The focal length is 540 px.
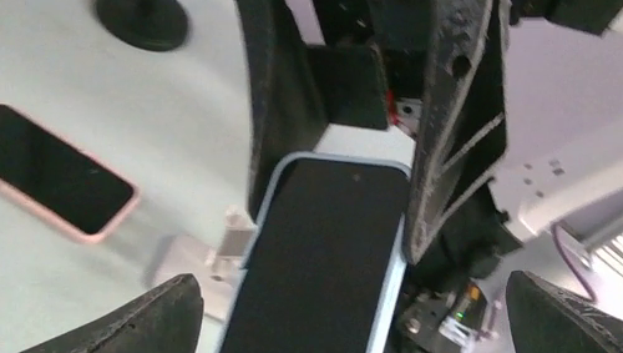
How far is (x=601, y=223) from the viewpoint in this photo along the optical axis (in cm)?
82.4

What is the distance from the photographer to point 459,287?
23.68 inches

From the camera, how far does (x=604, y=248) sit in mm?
873

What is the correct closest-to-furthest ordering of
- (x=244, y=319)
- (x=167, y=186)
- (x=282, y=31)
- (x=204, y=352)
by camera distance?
(x=244, y=319) → (x=282, y=31) → (x=204, y=352) → (x=167, y=186)

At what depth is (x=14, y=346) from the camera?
1.299ft

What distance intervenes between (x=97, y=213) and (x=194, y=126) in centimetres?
16.9

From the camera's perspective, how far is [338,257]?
0.734 feet

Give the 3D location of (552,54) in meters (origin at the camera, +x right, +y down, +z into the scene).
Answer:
(0.336, -0.170, 0.732)

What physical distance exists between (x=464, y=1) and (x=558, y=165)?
1.134 ft

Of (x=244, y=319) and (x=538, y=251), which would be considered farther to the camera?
(x=538, y=251)

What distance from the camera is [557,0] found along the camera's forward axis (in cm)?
29.0

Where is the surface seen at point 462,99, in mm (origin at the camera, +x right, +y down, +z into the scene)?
(61, -31, 213)

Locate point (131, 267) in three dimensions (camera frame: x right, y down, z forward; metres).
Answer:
(-0.156, 0.080, 0.475)

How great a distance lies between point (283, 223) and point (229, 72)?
1.610ft

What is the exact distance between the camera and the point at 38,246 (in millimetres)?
451

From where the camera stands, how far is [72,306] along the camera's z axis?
43.3cm

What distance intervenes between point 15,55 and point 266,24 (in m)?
0.415

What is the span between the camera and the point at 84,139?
1.762 feet

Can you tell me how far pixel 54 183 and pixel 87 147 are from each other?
6.3 centimetres

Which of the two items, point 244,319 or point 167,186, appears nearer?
point 244,319

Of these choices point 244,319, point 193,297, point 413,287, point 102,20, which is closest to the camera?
point 193,297

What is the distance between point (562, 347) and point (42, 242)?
0.445 m

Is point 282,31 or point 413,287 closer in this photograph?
point 282,31
